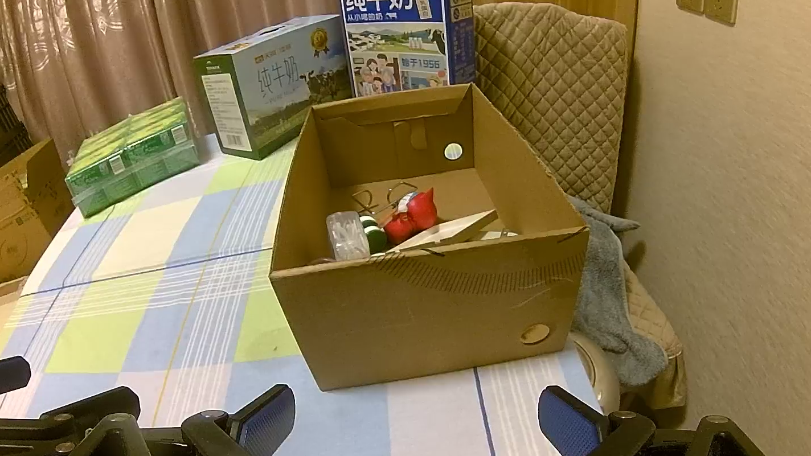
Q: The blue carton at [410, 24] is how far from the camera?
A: roughly 61.3 centimetres
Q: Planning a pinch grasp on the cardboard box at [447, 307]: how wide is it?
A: roughly 21.7 centimetres
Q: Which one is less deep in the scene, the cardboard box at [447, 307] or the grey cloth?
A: the cardboard box
